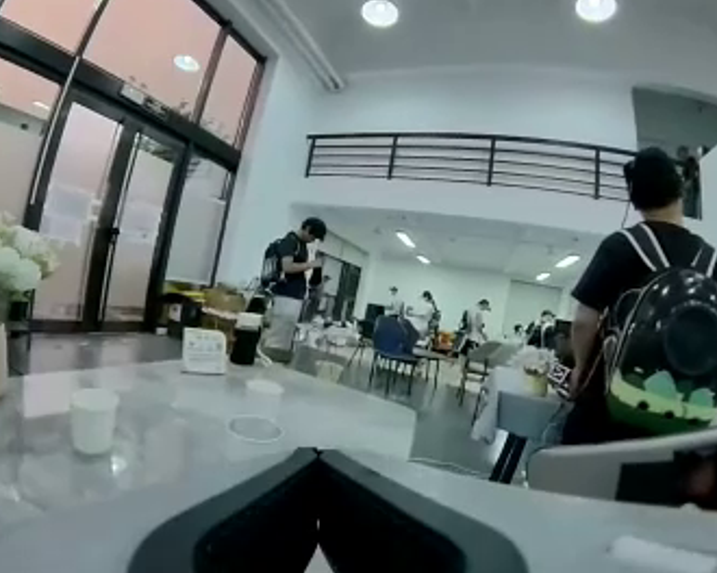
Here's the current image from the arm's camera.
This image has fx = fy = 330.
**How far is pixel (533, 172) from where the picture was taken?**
440 cm

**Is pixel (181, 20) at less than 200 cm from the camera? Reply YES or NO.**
NO

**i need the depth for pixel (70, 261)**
257 cm

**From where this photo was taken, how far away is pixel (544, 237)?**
468 cm

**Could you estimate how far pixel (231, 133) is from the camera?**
442 cm

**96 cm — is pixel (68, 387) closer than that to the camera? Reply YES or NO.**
YES

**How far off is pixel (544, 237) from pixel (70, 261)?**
608 cm

